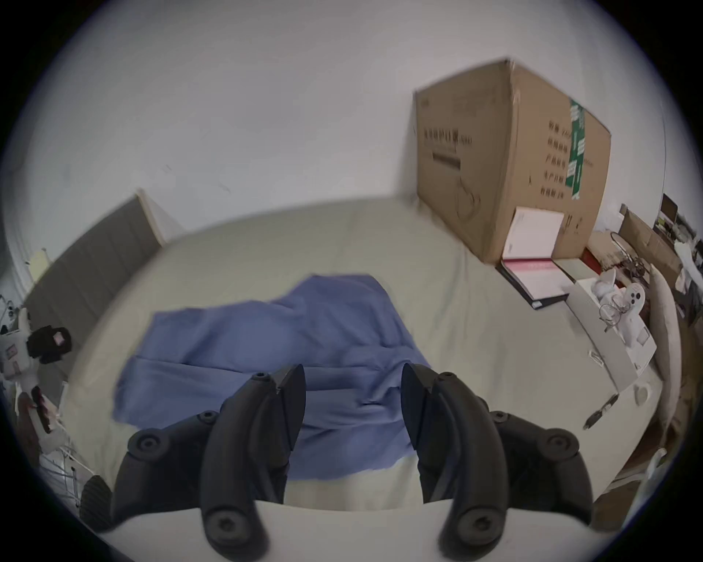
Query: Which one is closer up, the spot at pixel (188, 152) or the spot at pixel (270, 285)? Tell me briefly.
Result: The spot at pixel (270, 285) is nearer.
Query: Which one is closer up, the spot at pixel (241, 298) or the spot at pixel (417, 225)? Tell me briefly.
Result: The spot at pixel (241, 298) is nearer.
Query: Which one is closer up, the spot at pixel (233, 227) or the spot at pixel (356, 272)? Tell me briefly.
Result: The spot at pixel (356, 272) is nearer.
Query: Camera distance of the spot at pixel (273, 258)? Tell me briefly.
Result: Maybe 56.0cm.
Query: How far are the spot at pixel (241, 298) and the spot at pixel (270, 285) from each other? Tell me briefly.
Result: Estimated: 7.7cm.
